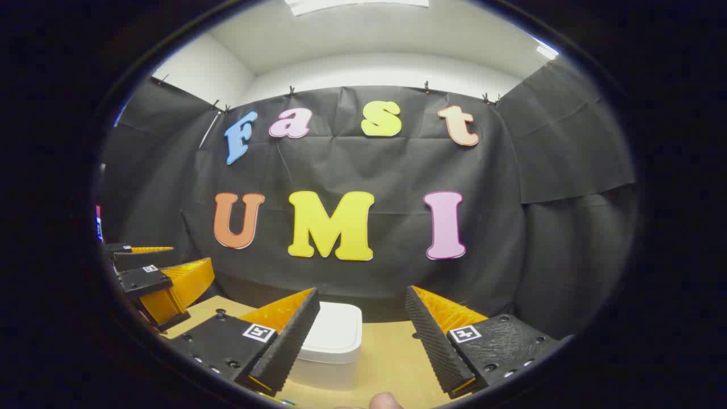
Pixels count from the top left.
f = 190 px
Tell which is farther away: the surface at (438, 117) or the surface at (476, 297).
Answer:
surface at (438, 117)
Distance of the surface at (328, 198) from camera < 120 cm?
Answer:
Yep.
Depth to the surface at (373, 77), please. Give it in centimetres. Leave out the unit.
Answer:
84.2
